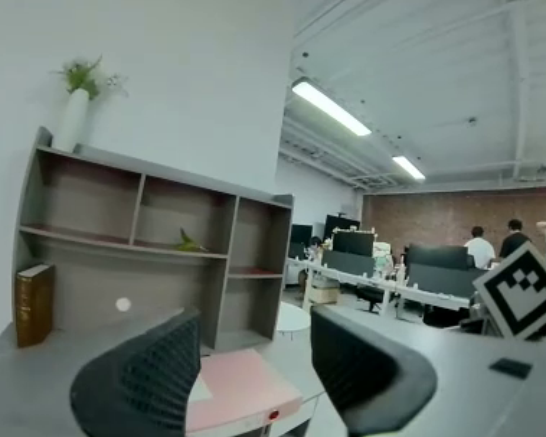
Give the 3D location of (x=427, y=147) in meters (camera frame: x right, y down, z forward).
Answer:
(2.574, -1.114, 3.097)

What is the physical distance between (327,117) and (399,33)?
1544mm

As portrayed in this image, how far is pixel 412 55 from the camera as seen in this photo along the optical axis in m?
1.49

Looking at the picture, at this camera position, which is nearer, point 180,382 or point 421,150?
point 180,382

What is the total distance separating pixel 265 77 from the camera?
0.90 m

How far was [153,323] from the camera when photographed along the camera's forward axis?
0.08 m

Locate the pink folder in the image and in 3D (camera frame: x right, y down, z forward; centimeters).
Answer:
(238, 387), at (-7.5, 40.5, 44.8)

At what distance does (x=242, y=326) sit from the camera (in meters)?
0.87

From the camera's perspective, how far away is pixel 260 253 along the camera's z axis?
35.67 inches

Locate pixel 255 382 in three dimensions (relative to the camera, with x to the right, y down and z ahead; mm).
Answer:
(-36, 410, 474)

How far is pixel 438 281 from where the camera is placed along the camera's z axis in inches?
70.98

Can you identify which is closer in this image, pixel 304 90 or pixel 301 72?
pixel 304 90

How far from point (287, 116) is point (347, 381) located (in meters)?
3.11

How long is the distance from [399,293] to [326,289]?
1.13 metres

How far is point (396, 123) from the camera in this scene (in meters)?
2.65

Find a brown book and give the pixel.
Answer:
(33, 305)

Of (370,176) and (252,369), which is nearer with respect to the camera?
(252,369)

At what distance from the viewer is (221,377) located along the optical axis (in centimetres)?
47.3

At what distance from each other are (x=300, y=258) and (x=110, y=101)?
321.3cm
